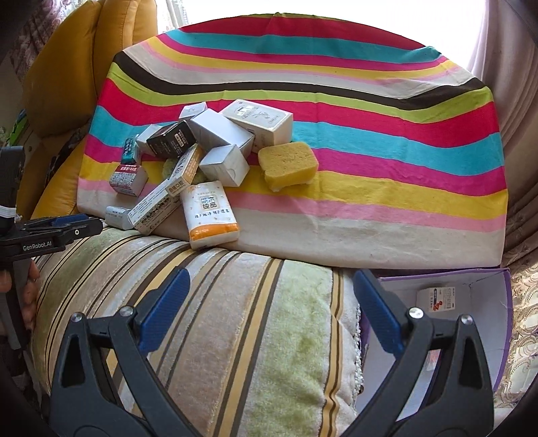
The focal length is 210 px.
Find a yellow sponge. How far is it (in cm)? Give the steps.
Position in the image: (288, 164)
Edges: (263, 171), (316, 158)
Apparent span = √((316 - 263)² + (171 - 158)²) = 55 px
Real span ≈ 6.5 cm
Depth = focal length × real span / apparent span = 210 × 6.5 / 55 = 24.8 cm
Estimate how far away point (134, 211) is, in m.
0.213
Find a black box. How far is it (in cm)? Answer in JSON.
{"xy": [170, 142], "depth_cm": 23.4}
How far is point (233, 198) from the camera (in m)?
0.252
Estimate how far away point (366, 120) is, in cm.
32.0
